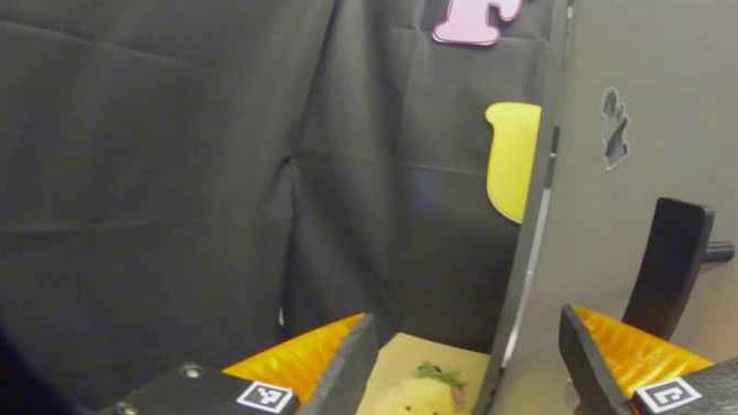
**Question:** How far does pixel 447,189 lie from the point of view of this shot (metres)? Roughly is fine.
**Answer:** around 0.92 m

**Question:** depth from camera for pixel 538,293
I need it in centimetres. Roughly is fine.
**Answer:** around 33 cm

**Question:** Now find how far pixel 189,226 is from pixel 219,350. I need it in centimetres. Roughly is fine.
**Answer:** around 43 cm

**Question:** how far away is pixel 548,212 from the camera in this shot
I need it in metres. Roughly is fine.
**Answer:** around 0.33 m

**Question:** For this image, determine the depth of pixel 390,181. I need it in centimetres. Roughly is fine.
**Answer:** around 98 cm

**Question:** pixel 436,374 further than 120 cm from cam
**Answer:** nope

